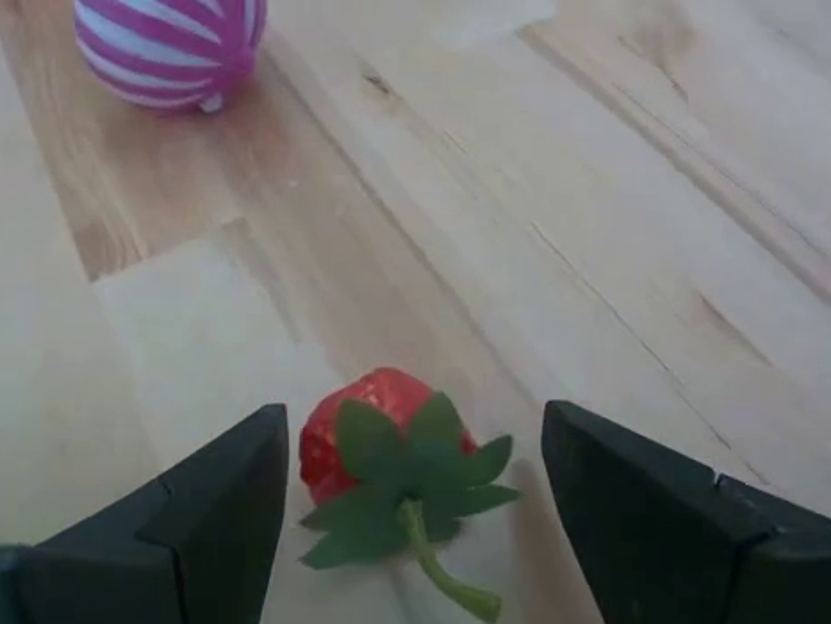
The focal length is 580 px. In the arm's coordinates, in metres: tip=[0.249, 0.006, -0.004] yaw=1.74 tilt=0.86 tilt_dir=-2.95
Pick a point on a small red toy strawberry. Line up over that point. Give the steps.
Small red toy strawberry: pixel (370, 437)
Where the gripper would land: (418, 424)
Gap right in the picture ≈ -0.009 m
Gap up in the picture ≈ -0.005 m
Picture right, in the arm's axes = (cos(yaw), sin(yaw)) = (cos(1.74), sin(1.74)) = (-0.168, 0.986)
Picture up, in the arm's axes = (-sin(yaw), cos(yaw)) = (-0.986, -0.168)
Move = gap right * picture right + gap up * picture up = -0.009 * (-0.168, 0.986) + (-0.005) * (-0.986, -0.168) = (0.006, -0.008) m
Goal = tip + move = (0.249, 0.006) + (0.006, -0.008) = (0.255, -0.002) m
Distance to move = sqrt(0.006^2 + (-0.008)^2) = 0.010 m
Lined up to begin with (within 0.02 m)? 0.010 < 0.02, so yes
